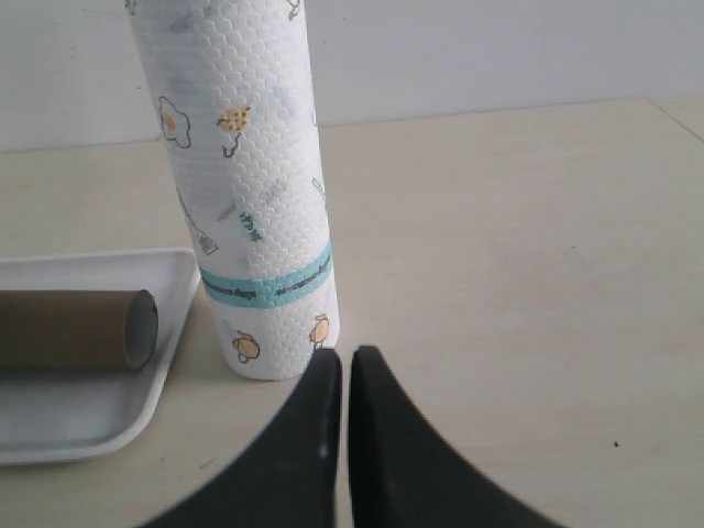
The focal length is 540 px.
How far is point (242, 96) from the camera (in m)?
0.246
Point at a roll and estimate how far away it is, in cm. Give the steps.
Pixel: (248, 186)
Opposite edges: (178, 192), (322, 177)
Apparent size = sqrt((322 - 178)^2 + (192 - 177)^2) = 145 px
Physical size: about 7.7 cm
Depth = focal length * physical size / apparent size = 540 * 7.7 / 145 = 28.7 cm
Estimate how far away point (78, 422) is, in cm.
33.3
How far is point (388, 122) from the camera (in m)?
0.674
